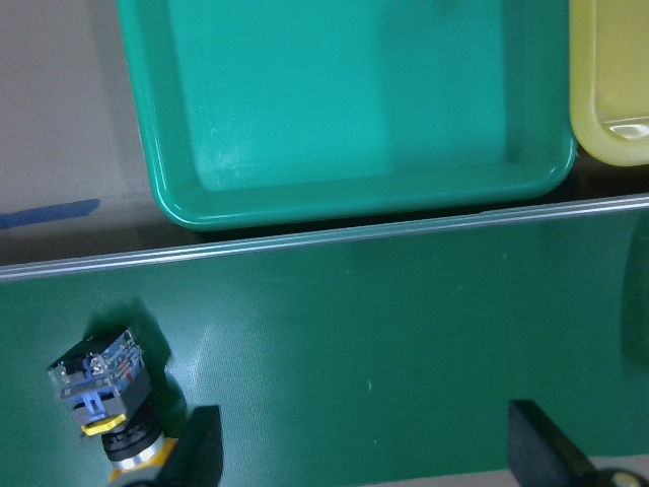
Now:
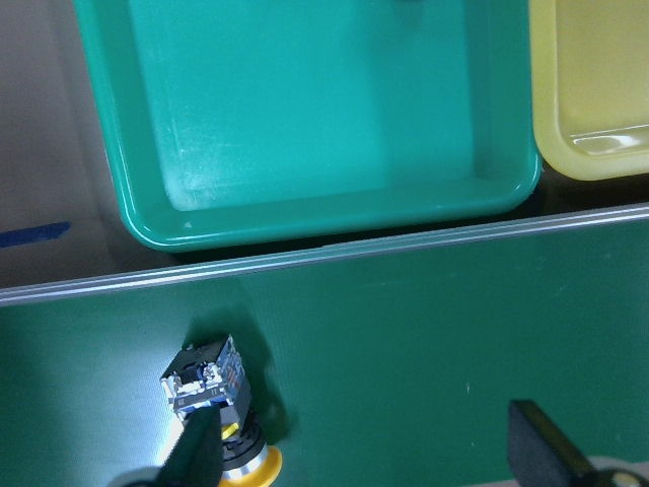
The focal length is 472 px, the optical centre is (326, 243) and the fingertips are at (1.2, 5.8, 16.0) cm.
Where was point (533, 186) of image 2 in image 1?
[567, 170]
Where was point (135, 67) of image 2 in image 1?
[169, 43]
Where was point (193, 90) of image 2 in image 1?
[226, 69]
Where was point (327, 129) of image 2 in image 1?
[358, 111]
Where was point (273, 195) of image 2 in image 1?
[302, 176]
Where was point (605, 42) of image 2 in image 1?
[645, 28]
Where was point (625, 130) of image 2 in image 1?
out of view
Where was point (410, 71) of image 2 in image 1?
[443, 54]
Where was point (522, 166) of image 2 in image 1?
[557, 151]
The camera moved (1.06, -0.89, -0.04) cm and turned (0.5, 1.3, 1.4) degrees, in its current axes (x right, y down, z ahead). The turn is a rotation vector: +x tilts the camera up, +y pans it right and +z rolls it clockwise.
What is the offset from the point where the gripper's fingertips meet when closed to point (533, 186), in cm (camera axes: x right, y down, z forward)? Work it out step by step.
In image 1: (567, 170)
Lens distortion: small
Without the rotation = (567, 170) rotated by (-0.5, -1.3, -1.4) degrees = (552, 169)
Parallax in x = 552 - 533 = 19 px
Pixels from centre = 552 - 326 = 226 px
Depth = (focal length × move right - pixels from centre × move ahead) / parallax = (472 × 1.06 - 226 × (-0.04)) / 19 = (500.32 - (-9.04)) / 19 = 509.36 / 19 = 26.8 cm
Right of the camera = (x - centre x) × depth / focal length = (533 - 326) × 26.8 / 472 = 11.8 cm
Down from the camera = (y - centre y) × depth / focal length = (186 - 243) × 26.8 / 472 = -3.2 cm
Offset = (right, down, depth) - fingertips = (11.8, -3.2, 26.8) - (1.2, 5.8, 16.0) = (10.6, -9.0, 10.8) cm
Is that point where the fingertips would close? no
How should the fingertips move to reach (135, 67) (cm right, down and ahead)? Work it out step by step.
In image 1: (169, 43)
Lens distortion: small
Without the rotation = (169, 43) rotated by (-0.5, -1.3, -1.4) degrees = (153, 50)
Parallax in x = 153 - 135 = 18 px
Pixels from centre = 153 - 326 = -173 px
Depth = (focal length × move right - pixels from centre × move ahead) / parallax = (472 × 1.06 - (-173) × (-0.04)) / 18 = (500.32 - 6.92) / 18 = 493.4 / 18 = 27.4 cm
Right of the camera = (x - centre x) × depth / focal length = (135 - 326) × 27.4 / 472 = -11.1 cm
Down from the camera = (y - centre y) × depth / focal length = (67 - 243) × 27.4 / 472 = -10.2 cm
Offset = (right, down, depth) - fingertips = (-11.1, -10.2, 27.4) - (1.2, 5.8, 16.0) = (-12.3, -16.0, 11.4) cm
Is that point where the fingertips would close? no
